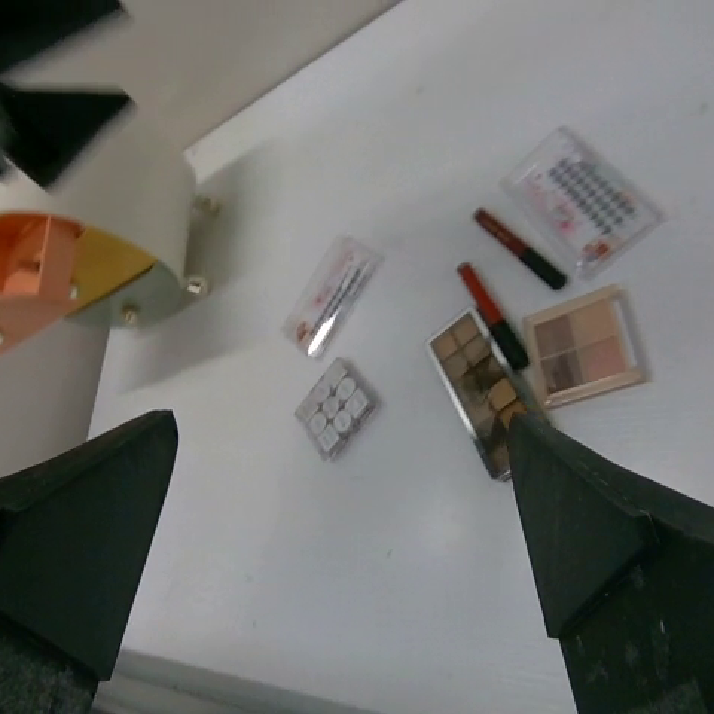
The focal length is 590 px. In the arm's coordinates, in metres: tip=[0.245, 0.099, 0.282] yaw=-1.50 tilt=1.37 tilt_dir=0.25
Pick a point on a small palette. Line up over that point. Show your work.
Small palette: pixel (583, 345)
Where the gripper would land: (663, 534)
Offset right in the image ≈ -0.024 m
Offset up in the image ≈ 0.123 m
Image right, in the arm's axes = (cos(yaw), sin(yaw)) = (cos(-1.50), sin(-1.50)) = (0.071, -0.997)
Image up, in the arm's axes = (-sin(yaw), cos(yaw)) = (0.997, 0.071)
Move = offset right * image right + offset up * image up = -0.024 * (0.071, -0.997) + 0.123 * (0.997, 0.071) = (0.121, 0.033) m
Goal = tip + move = (0.245, 0.099) + (0.121, 0.033) = (0.366, 0.132) m
Length of the move = sqrt(0.121^2 + 0.033^2) = 0.125 m
Lined up to begin with (within 0.02 m)? 0.125 >= 0.02, so no
